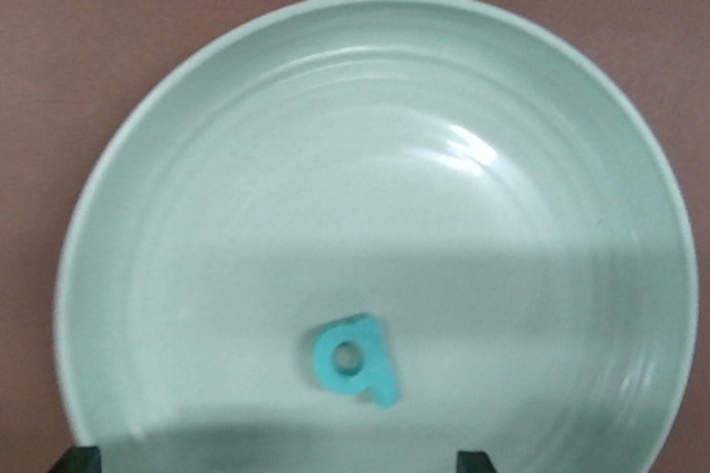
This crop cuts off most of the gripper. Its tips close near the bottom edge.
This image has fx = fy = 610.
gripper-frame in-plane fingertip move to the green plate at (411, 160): Right 4.0 centimeters, up 8.3 centimeters
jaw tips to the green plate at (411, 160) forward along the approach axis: 4.5 centimeters
